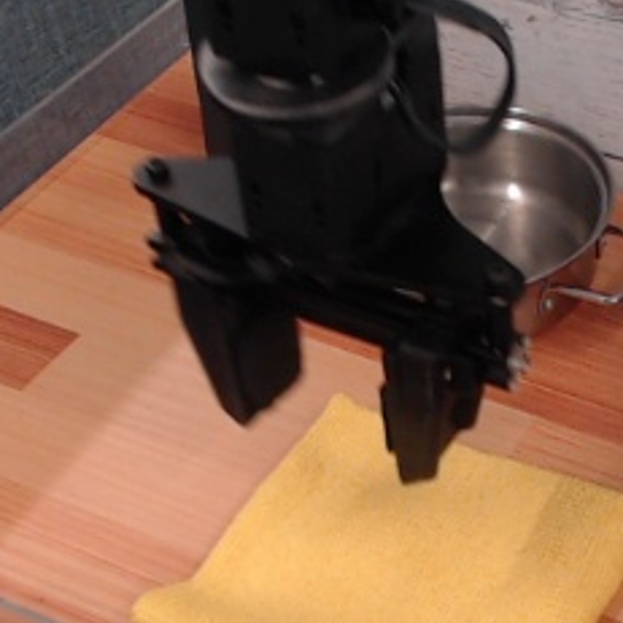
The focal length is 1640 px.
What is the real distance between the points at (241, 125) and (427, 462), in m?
0.093
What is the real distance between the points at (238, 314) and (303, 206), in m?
0.052
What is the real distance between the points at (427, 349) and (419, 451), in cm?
3.6
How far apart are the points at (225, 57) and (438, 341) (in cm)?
7.6
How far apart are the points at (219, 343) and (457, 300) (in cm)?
6.8
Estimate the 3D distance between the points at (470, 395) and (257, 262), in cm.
6.1
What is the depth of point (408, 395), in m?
0.380
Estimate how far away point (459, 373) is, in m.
0.382
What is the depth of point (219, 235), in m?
0.390
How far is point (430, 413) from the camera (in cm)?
38.0
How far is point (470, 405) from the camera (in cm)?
41.0
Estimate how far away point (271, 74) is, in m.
0.336
